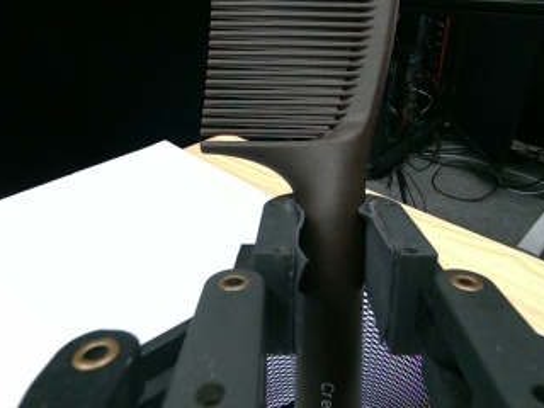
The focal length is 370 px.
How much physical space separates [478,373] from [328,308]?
1.92 inches

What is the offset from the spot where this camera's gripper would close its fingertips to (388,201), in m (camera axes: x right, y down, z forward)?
(0.015, -0.007, -0.011)

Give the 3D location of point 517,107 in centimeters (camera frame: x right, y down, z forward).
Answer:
(90.4, -35.4, 128.9)

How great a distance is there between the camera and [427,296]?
0.238ft

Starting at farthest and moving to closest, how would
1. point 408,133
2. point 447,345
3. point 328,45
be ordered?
1. point 408,133
2. point 328,45
3. point 447,345

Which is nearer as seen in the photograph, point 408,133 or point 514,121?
point 514,121

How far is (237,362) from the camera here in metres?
0.052

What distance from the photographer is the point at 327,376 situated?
3.99 inches

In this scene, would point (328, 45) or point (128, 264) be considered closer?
point (328, 45)

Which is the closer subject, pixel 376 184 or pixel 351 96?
pixel 351 96

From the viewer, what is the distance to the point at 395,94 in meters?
1.656

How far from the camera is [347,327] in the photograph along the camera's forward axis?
9.9 centimetres

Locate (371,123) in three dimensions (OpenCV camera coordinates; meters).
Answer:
(0.026, -0.021, 0.095)

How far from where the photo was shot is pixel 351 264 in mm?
96

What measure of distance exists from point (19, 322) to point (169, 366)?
9.95 inches

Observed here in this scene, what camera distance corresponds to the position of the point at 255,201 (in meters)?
0.364

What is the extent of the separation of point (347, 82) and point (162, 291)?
8.89 inches

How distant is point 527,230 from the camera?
1263 mm

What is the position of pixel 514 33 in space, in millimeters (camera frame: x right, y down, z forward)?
(886, -626, 1279)

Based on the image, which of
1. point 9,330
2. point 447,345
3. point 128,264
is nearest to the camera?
point 447,345

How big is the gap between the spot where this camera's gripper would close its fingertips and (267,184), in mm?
289

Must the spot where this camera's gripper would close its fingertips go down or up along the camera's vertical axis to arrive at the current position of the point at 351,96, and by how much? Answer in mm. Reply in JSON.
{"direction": "up", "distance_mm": 35}

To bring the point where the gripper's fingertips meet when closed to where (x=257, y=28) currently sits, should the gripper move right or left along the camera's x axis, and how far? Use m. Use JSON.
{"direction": "left", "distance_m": 0.021}

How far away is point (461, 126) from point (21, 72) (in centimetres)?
173.5

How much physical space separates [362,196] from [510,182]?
1.742 meters

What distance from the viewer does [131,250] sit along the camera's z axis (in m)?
0.318

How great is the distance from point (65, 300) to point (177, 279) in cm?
8.0
